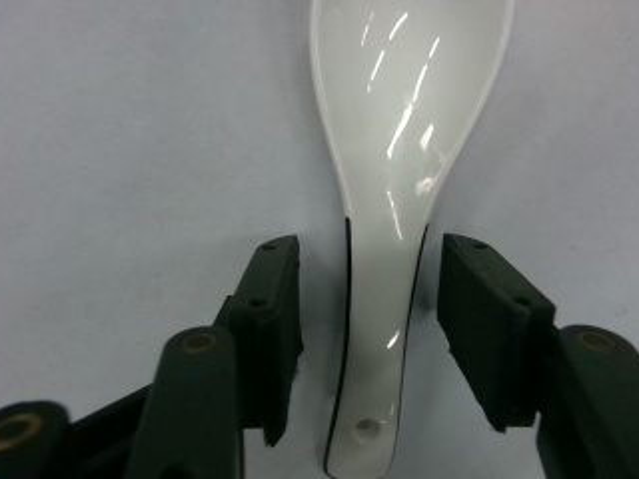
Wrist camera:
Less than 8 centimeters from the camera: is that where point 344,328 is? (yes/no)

No

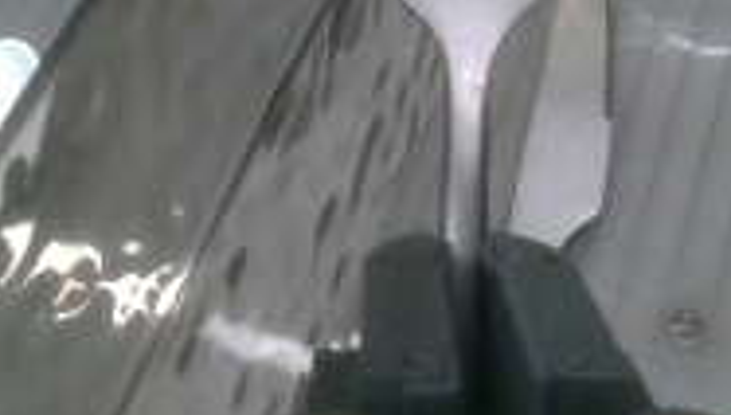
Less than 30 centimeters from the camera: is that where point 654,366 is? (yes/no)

Yes

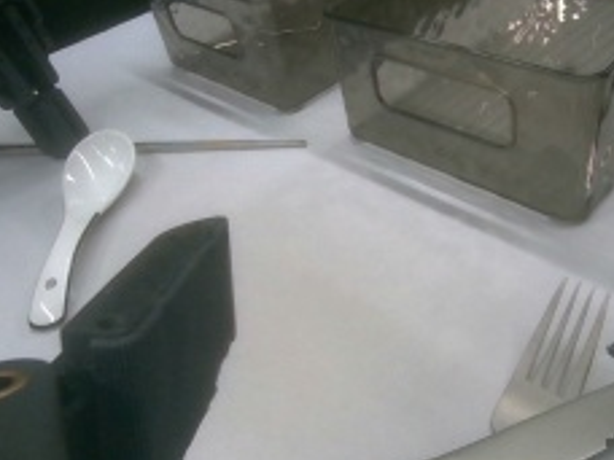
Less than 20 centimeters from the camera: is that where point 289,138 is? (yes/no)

No

